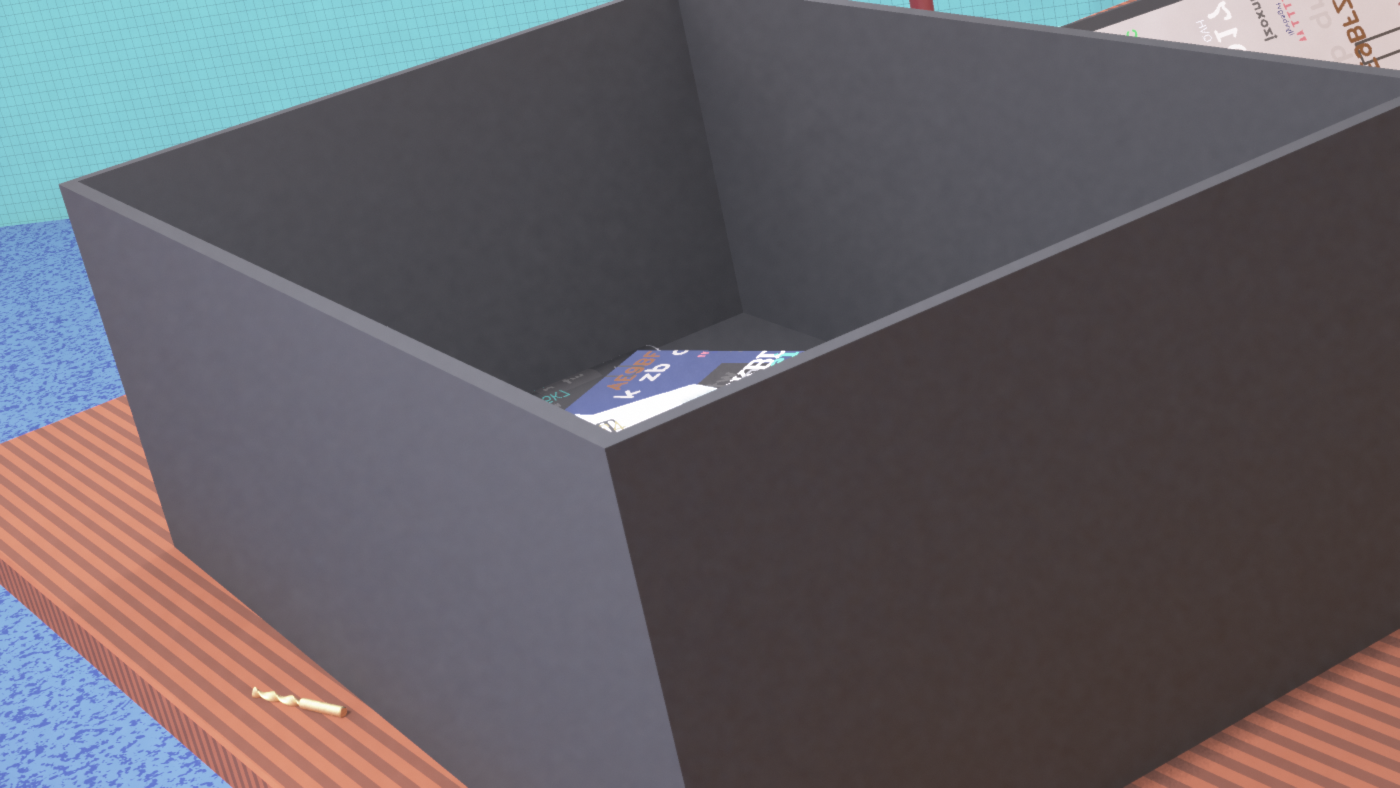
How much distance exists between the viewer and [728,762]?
774mm

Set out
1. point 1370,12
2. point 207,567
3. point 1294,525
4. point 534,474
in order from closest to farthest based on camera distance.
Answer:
point 534,474
point 1294,525
point 207,567
point 1370,12

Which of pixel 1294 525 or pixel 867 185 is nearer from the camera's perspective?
pixel 1294 525

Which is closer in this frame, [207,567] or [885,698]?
[885,698]

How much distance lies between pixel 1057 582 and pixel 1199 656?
86 mm

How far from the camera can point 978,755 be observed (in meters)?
0.835

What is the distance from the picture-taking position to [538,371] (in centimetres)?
138.6

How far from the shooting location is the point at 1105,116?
1076mm

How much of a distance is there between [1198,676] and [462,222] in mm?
599

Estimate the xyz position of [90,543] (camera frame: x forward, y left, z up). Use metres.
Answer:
(1.325, 0.357, -0.088)

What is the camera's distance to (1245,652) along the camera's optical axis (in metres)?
0.899

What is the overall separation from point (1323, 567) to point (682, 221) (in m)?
0.596

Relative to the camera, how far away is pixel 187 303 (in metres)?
1.080

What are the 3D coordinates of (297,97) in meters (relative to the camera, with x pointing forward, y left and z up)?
(4.455, 0.792, 0.583)

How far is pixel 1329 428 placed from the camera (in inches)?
35.29

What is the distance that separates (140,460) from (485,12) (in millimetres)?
2939

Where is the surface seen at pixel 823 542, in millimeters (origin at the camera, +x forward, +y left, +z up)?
(775, -42, -51)

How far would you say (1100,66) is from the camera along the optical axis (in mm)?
1065

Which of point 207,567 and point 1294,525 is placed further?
point 207,567

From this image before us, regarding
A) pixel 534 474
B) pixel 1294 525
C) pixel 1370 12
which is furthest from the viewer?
pixel 1370 12

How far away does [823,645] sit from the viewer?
2.574 feet

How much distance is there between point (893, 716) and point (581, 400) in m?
0.439
